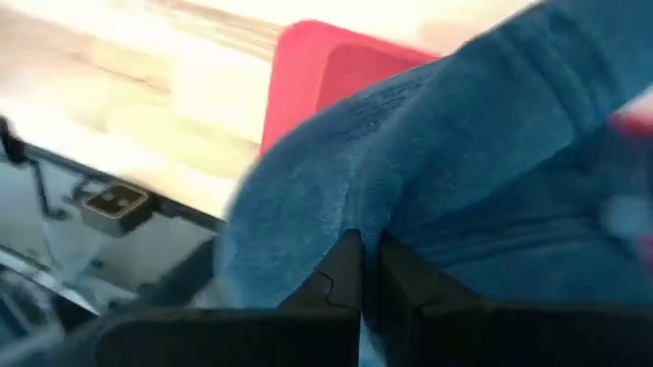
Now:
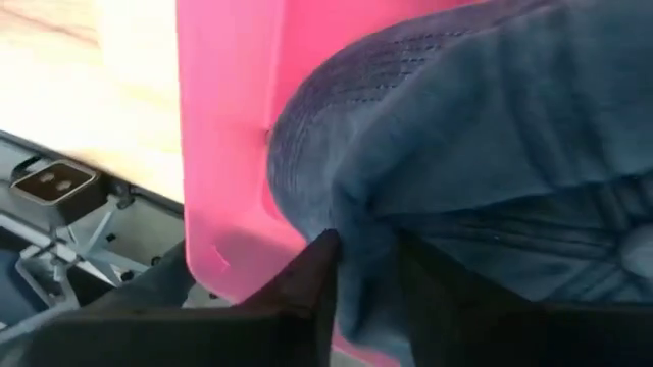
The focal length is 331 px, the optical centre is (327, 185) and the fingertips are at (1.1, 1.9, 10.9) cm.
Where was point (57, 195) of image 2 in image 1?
[121, 211]
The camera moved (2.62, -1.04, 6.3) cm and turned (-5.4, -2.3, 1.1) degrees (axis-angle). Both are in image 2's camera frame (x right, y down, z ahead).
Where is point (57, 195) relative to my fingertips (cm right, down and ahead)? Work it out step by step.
Match in image 1: (121, 211)
Lens distortion: small
Without the rotation = (121, 211) rotated by (5.4, 2.3, -1.1) degrees = (140, 183)
Disparity in x = 140 - 57 = 83 px
Pixels from centre = 140 - 327 = -187 px
Depth = (focal length * move right - pixels from centre * move ahead) / disparity = (331 * 2.62 - (-187) * 6.3) / 83 = (867.22 - (-1178.1)) / 83 = 2045.32 / 83 = 24.6 cm
Right of the camera: about -20.3 cm
Down from the camera: about 0.7 cm
From the fingertips = (right, down, depth) - fingertips = (-20.3, 0.7, 24.6) - (1.1, 1.9, 10.9) = (-21.4, -1.2, 13.7) cm
Between the fingers? no
